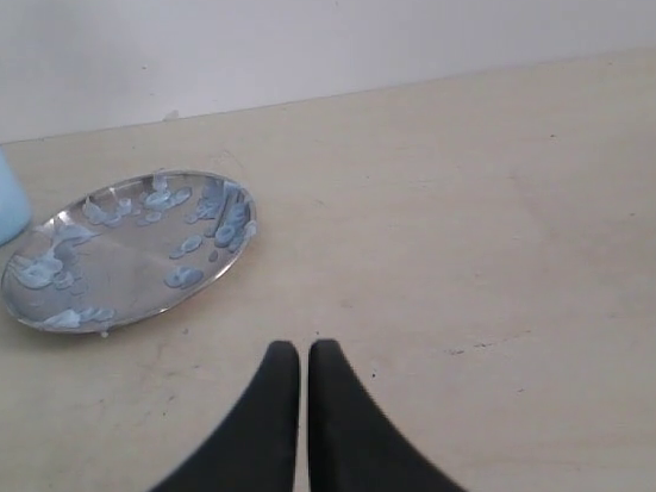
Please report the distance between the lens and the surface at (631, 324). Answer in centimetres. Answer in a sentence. From where the picture was taken, the surface at (631, 324) is about 34.8cm away.
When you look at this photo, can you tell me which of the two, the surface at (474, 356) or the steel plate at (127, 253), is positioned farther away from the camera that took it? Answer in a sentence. Measured from the camera, the farther of the surface at (474, 356) and the steel plate at (127, 253) is the steel plate at (127, 253).
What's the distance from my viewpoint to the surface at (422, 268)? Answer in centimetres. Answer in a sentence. Along the camera's viewing axis, the surface at (422, 268) is 41.6cm out.
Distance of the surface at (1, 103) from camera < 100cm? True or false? True
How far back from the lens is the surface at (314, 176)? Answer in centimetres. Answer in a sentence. The distance between the lens and the surface at (314, 176) is 54.9cm.
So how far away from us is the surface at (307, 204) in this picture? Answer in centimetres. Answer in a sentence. The surface at (307, 204) has a depth from the camera of 51.0cm.
